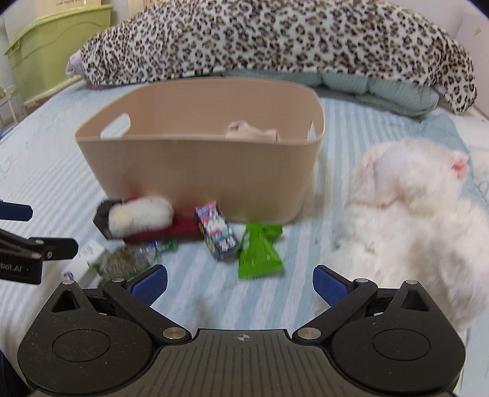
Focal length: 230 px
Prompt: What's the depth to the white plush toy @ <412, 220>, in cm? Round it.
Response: That's 14 cm.

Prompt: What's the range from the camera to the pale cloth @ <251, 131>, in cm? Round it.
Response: 26 cm.

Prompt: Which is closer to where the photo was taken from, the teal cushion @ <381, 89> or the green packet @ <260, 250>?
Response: The green packet, by the look of it.

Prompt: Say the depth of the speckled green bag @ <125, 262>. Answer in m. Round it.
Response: Depth: 0.20 m.

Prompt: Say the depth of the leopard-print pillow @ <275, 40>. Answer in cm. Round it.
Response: It's about 46 cm away.

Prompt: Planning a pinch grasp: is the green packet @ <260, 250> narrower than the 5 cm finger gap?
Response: Yes

